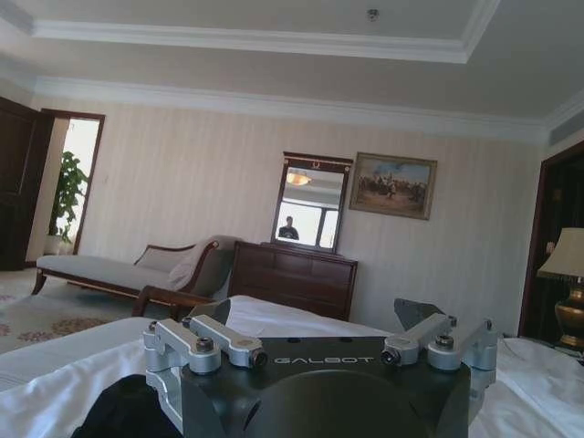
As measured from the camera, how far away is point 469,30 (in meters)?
2.446

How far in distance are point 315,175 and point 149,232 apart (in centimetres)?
198.2

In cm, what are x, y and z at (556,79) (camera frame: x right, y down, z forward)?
(199.4, -109.0, 269.5)

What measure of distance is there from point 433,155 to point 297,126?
56.52 inches

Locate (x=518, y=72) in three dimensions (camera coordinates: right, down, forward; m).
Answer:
(1.700, -1.138, 2.678)

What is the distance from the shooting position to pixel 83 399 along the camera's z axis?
0.640m

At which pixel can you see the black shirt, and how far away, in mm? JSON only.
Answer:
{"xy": [123, 413], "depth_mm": 447}

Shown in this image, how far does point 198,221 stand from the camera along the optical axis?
3.966 m

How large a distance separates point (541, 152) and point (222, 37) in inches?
122.33

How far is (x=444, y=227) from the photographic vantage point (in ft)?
11.452

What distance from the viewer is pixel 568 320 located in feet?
6.884

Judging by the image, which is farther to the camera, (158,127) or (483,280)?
(158,127)

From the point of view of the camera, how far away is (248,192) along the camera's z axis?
12.746 ft

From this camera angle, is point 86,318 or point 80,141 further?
point 80,141

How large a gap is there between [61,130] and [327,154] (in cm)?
344.4

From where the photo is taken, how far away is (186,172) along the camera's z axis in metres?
4.035

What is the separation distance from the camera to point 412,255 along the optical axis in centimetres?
352.7
